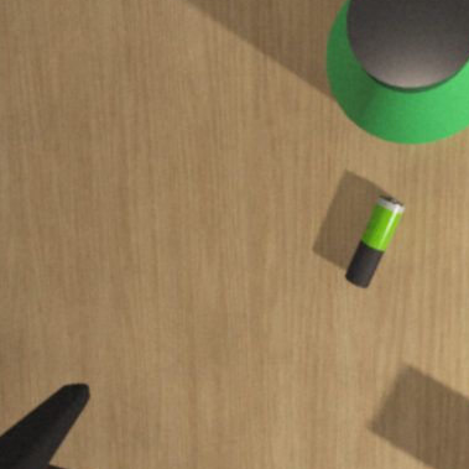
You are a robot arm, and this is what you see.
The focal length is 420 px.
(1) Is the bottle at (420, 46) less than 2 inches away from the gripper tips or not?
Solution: no
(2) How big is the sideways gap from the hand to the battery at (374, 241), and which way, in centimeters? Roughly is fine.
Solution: right by 5 centimeters
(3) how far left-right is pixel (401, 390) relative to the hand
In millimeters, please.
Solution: right by 68 millimeters
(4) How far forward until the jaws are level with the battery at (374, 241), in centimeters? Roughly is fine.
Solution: approx. 12 centimeters
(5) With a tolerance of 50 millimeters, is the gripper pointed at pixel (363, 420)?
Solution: no
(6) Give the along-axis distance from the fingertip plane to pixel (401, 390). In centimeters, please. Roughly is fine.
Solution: approx. 12 centimeters
